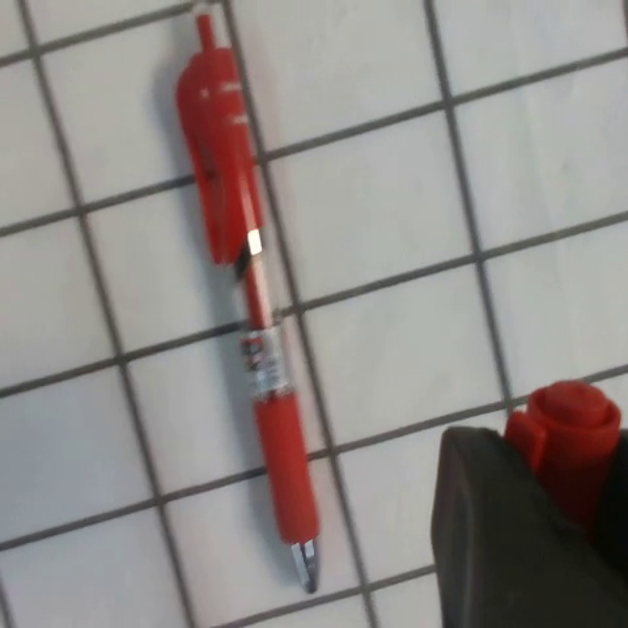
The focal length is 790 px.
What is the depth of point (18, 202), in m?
0.216
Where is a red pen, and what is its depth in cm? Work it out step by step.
Position in the image: (208, 92)
Edge pixels: (201, 53), (305, 588)
Apparent span = √((305 − 201)² + (588 − 53)²) = 545 px
Real span ≈ 14.6 cm
Distance from the camera = focal length × real span / apparent span = 790 × 14.6 / 545 = 21.2 cm
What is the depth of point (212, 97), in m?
0.203
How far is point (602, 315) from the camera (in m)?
0.218
